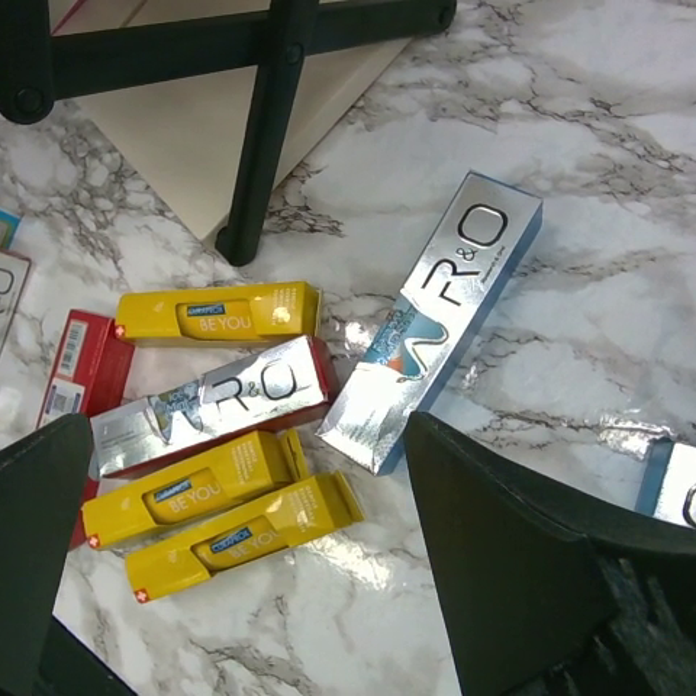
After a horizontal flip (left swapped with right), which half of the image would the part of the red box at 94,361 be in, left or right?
right
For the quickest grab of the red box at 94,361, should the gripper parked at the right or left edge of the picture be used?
left
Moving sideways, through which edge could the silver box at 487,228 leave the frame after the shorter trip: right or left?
right
